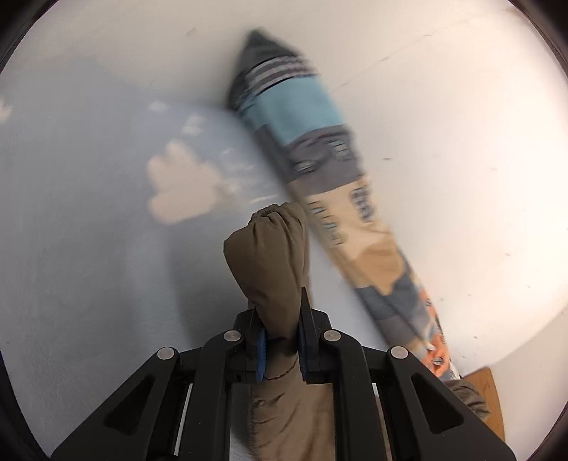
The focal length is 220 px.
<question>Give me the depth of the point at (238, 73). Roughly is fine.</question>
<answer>Roughly 36 centimetres from the viewpoint.</answer>
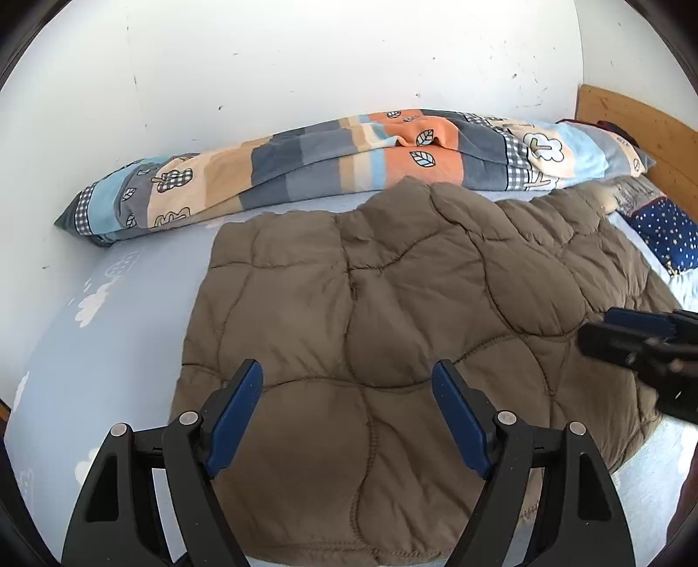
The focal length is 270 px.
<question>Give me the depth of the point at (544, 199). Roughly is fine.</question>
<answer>Roughly 25 centimetres from the viewpoint.</answer>
